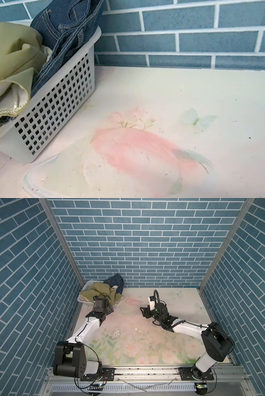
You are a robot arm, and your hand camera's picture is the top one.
Is the point at (52, 35) or is the white basket at (62, 104) the farther one from the camera? -> The point at (52, 35).
For this image, determine the depth of the point at (48, 99). Round it. -> 34 centimetres.
The point at (170, 143) — depth? Round it. -> 34 centimetres.
